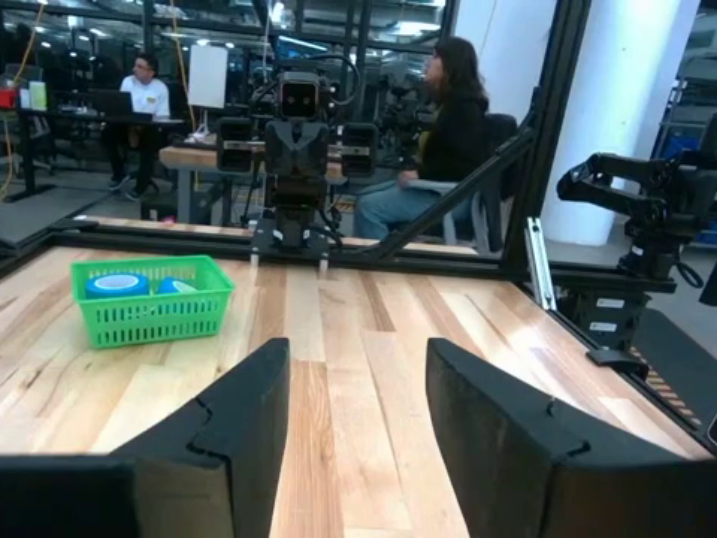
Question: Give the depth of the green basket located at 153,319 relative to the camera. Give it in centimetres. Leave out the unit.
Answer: 47.4

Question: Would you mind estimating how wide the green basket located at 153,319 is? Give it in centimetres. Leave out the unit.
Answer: 14.0

